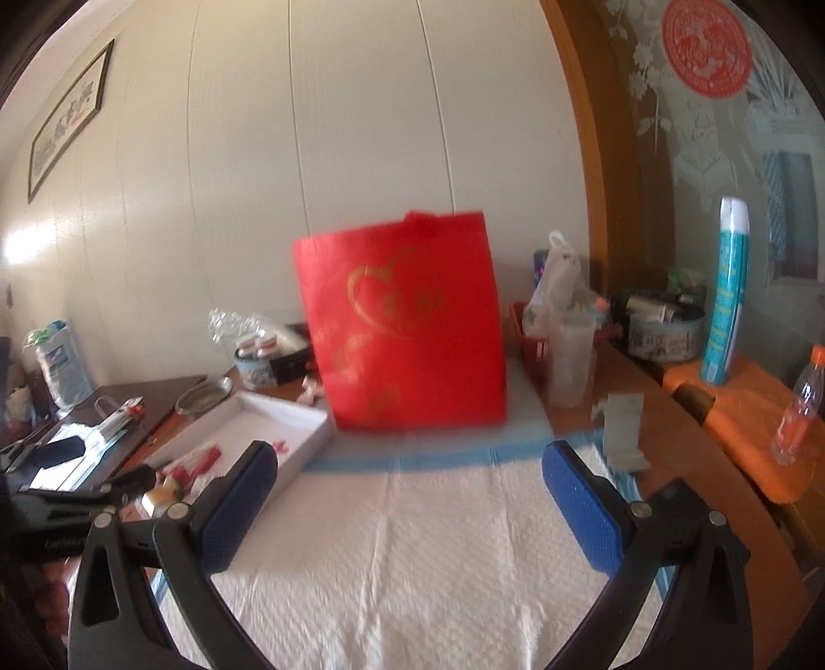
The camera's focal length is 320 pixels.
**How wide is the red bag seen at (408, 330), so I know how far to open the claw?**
0.252 meters.

